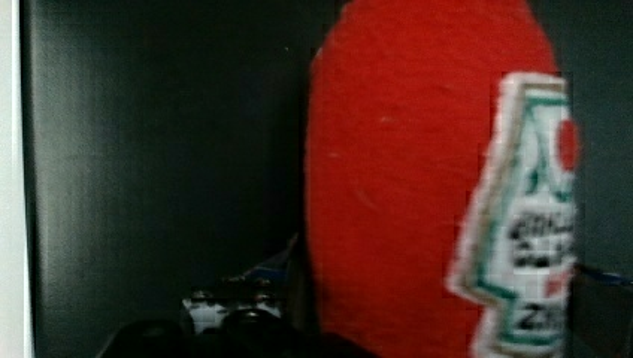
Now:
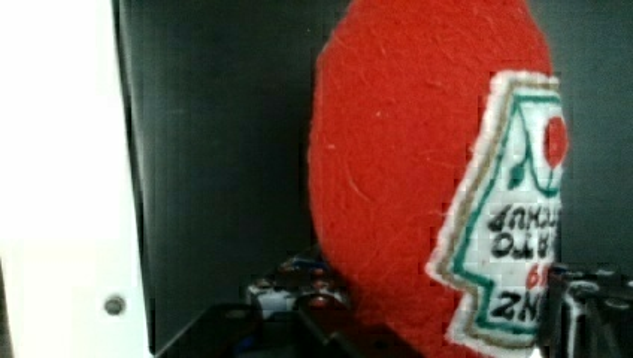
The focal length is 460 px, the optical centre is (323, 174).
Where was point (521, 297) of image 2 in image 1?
moved
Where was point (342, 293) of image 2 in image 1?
on the gripper
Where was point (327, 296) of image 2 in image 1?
on the gripper
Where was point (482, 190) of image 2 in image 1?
moved
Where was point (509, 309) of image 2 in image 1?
moved
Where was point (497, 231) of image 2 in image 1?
moved
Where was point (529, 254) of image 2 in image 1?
moved
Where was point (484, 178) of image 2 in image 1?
moved
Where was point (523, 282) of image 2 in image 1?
moved
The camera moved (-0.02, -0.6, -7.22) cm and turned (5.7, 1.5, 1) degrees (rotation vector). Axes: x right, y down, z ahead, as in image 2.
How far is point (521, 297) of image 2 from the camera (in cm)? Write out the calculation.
Match in image 1: it moved, so can't triangulate
Depth ≈ 14.0 cm
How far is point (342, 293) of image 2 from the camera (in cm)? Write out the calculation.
Match in image 1: it moves with the camera, so can't triangulate
Depth ≈ 11.9 cm
